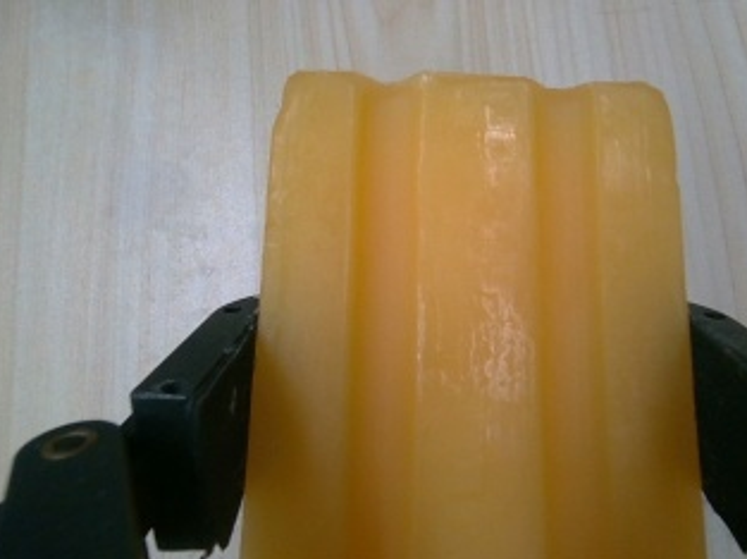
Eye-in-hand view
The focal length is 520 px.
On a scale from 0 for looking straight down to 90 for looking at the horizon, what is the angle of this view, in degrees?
13
